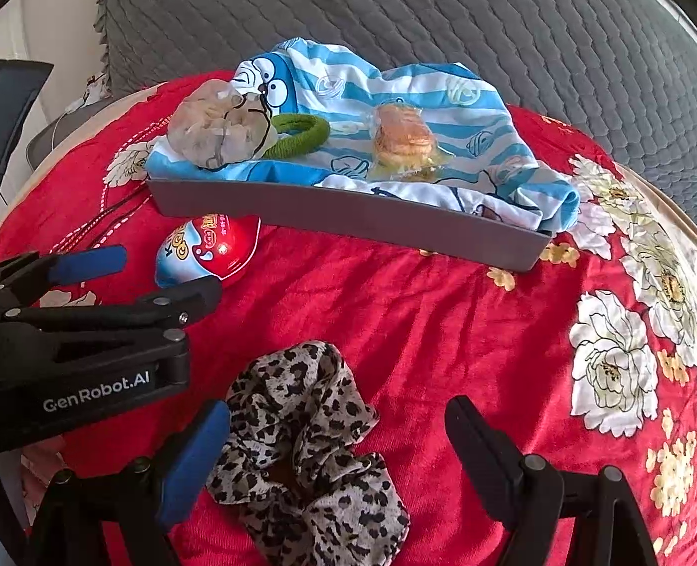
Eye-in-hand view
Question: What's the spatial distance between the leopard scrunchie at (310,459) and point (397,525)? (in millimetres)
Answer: About 44 millimetres

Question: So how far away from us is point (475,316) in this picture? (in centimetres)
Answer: About 16.7 centimetres

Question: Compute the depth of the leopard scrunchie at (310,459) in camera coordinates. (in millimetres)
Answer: About 105 millimetres

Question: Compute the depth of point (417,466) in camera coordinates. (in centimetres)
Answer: About 11.6 centimetres

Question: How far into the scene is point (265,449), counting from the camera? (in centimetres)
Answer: About 10.8 centimetres

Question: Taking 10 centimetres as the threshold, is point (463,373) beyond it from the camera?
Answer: Yep

